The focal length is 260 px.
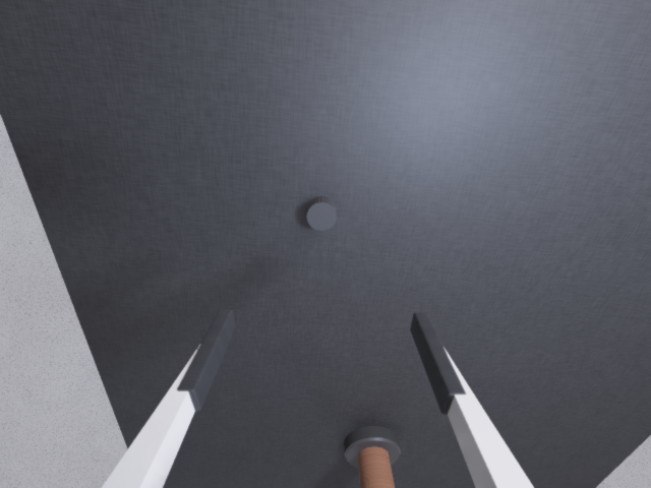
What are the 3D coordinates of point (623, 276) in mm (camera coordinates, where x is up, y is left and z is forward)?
(-37, -345, 306)

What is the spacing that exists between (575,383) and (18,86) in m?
0.722

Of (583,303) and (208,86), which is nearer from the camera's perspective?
(208,86)

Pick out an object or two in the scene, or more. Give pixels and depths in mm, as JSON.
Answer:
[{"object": "cap", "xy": [321, 214], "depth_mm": 246}]

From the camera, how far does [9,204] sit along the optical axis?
110.8 centimetres

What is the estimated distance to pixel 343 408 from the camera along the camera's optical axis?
40.3 centimetres

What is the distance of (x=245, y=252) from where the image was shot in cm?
28.8

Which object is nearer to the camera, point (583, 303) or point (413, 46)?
point (413, 46)

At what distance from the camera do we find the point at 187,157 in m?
0.245

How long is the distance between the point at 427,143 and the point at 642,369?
0.464 m

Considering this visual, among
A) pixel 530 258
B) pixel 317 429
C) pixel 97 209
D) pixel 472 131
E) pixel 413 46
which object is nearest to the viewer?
pixel 413 46

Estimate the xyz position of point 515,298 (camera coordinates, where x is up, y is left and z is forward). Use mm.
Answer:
(-65, -228, 318)

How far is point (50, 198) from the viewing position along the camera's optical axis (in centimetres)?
26.0

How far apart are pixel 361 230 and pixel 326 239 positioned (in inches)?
1.53

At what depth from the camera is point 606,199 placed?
0.267 metres

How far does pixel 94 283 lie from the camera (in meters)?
0.303

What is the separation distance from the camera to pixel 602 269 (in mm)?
302

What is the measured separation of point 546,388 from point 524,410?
0.171ft
